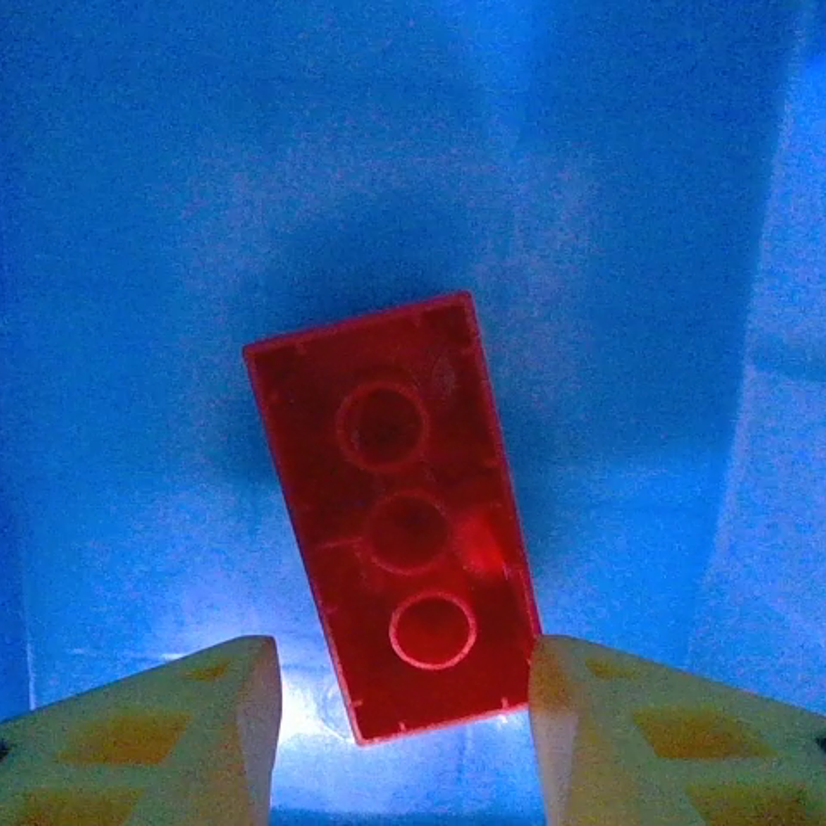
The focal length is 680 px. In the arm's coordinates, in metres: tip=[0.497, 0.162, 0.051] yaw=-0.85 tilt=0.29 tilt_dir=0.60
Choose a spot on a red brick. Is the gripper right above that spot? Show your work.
Red brick: pixel (394, 517)
Where the gripper would land: (402, 636)
Offset right in the picture ≈ -0.001 m
Offset up in the picture ≈ 0.019 m
Picture right, in the arm's axes = (cos(yaw), sin(yaw)) = (cos(-0.85), sin(-0.85)) = (0.660, -0.751)
Picture up, in the arm's axes = (-sin(yaw), cos(yaw)) = (0.751, 0.660)
Move = offset right * picture right + offset up * picture up = -0.001 * (0.660, -0.751) + 0.019 * (0.751, 0.660) = (0.014, 0.013) m
New position = tip + move = (0.497, 0.162) + (0.014, 0.013) = (0.511, 0.175) m
Distance to move = sqrt(0.014^2 + 0.013^2) = 0.019 m
Lined up (within 0.02 m)? 0.019 < 0.02, so yes
